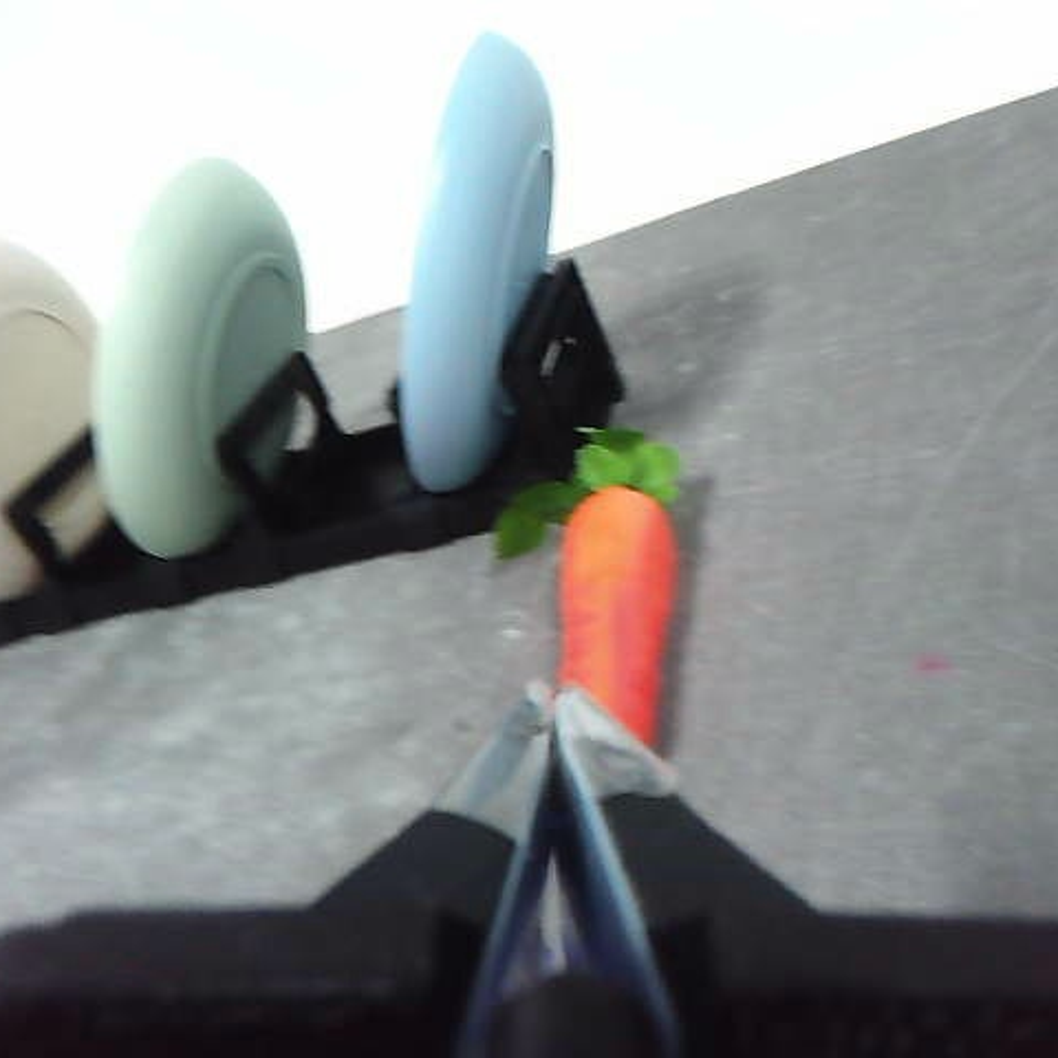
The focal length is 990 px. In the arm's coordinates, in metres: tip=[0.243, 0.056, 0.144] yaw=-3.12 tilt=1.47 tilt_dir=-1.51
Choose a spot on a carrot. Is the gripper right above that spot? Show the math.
Carrot: pixel (618, 538)
Where the gripper would land: below the image
Error right in the image ~ -0.006 m
Error up in the image ~ 0.201 m
Image right, in the arm's axes = (cos(yaw), sin(yaw)) = (cos(-3.12), sin(-3.12)) = (-1.000, -0.022)
Image up, in the arm's axes = (-sin(yaw), cos(yaw)) = (0.022, -1.000)
Move = error right * image right + error up * image up = -0.006 * (-1.000, -0.022) + 0.201 * (0.022, -1.000) = (0.010, -0.201) m
New position = tip + move = (0.243, 0.056) + (0.010, -0.201) = (0.253, -0.145) m
Distance to move = sqrt(0.010**2 + (-0.201)**2) = 0.201 m
Lined up (within 0.02 m)? 0.201 >= 0.02, so no
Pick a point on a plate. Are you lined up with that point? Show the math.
Plate: pixel (481, 252)
Where the gripper would land: below the image
Error right in the image ~ -0.023 m
Error up in the image ~ 0.269 m
Image right, in the arm's axes = (cos(yaw), sin(yaw)) = (cos(-3.12), sin(-3.12)) = (-1.000, -0.022)
Image up, in the arm's axes = (-sin(yaw), cos(yaw)) = (0.022, -1.000)
Move = error right * image right + error up * image up = -0.023 * (-1.000, -0.022) + 0.269 * (0.022, -1.000) = (0.029, -0.268) m
New position = tip + move = (0.243, 0.056) + (0.029, -0.268) = (0.272, -0.212) m
Distance to move = sqrt(0.029**2 + (-0.268)**2) = 0.270 m
Lined up (within 0.02 m)? 0.270 >= 0.02, so no
